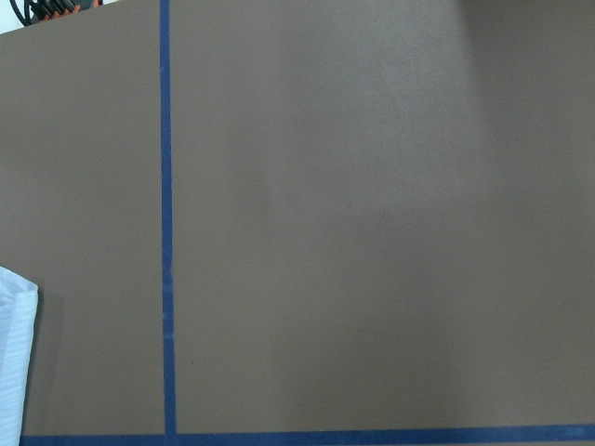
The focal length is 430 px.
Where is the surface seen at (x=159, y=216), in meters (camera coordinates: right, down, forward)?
(-0.119, -0.004, 0.368)

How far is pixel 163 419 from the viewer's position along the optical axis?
336 millimetres

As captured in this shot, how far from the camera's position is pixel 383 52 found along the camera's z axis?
13.50 inches

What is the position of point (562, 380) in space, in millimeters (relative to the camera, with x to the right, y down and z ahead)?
(170, 102, 275)

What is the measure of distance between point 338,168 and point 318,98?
0.206ft

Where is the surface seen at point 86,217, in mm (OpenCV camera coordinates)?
(-191, -3, 387)

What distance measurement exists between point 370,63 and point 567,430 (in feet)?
0.956

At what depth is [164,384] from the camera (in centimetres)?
34.1

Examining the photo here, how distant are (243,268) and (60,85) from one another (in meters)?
0.266

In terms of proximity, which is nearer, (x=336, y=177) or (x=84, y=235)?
(x=336, y=177)

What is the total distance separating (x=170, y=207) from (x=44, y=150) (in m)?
0.153

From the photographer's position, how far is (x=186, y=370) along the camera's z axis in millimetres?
338

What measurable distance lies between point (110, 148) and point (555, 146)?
0.364 meters

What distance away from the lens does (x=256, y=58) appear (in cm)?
37.1

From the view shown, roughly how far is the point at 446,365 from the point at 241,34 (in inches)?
12.41

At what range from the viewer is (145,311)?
0.356 metres

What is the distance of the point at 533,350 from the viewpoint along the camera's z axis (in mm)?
282

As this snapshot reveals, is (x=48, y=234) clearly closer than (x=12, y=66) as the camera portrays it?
Yes

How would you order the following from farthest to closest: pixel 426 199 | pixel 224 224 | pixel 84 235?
pixel 84 235
pixel 224 224
pixel 426 199

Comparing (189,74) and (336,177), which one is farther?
(189,74)

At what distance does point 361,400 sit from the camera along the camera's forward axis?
0.993 feet

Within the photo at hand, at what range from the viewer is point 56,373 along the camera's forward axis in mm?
366

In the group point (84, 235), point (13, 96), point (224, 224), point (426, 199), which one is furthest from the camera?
point (13, 96)
